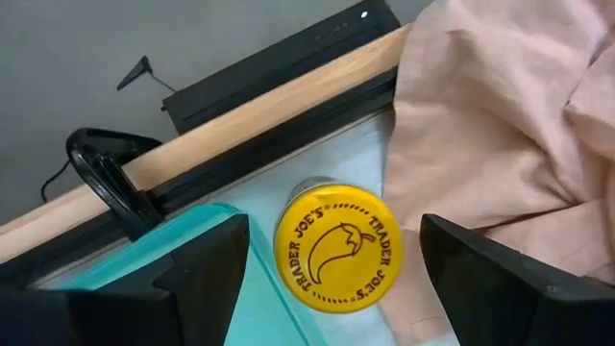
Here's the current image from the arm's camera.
<question>Going by the photo, to move the pink cloth at x=500, y=125 to where the yellow lid at x=338, y=251 is, would you go right or left?</question>
<answer>Left</answer>
<question>In the photo, which way is toward the pink cloth at x=500, y=125 for the gripper, vertically speaking?</question>
<answer>Up</answer>
<question>Looking at the frame, which way is the pink cloth at x=500, y=125 from the yellow lid at x=338, y=251, up or down?</question>
<answer>Up</answer>
